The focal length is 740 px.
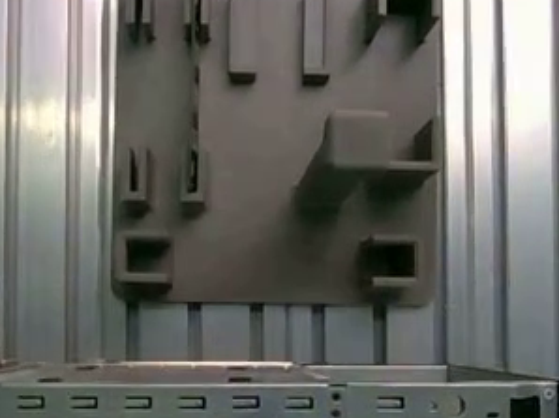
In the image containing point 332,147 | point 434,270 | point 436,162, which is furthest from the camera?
point 434,270

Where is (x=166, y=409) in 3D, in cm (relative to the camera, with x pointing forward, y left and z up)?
(29.3, 4.6, -8.2)

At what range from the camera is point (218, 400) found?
0.969 feet

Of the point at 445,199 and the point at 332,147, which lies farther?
the point at 445,199

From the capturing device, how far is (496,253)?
497 mm

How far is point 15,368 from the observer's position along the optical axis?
0.392 m

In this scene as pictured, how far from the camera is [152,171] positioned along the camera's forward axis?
0.469m

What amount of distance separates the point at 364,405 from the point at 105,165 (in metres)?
0.259

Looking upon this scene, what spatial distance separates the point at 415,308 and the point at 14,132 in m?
0.284

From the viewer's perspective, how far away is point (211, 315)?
469 millimetres

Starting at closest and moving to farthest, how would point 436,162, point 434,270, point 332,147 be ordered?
point 332,147 → point 436,162 → point 434,270

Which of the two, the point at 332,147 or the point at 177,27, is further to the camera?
the point at 177,27

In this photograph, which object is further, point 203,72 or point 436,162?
point 203,72

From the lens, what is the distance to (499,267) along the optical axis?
49.6 centimetres

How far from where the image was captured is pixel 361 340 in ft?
1.561

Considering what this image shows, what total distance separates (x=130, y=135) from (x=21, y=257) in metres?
0.105

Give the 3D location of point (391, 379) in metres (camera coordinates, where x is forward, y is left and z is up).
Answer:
(0.453, -0.069, -0.105)

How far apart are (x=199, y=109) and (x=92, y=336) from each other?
160 mm

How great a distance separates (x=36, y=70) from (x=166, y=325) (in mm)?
187

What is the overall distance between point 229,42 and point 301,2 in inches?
2.13

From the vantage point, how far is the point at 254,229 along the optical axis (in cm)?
47.3

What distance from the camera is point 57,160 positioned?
48.1 cm

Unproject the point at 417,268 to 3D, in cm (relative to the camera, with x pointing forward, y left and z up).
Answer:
(44.2, -8.1, -3.6)
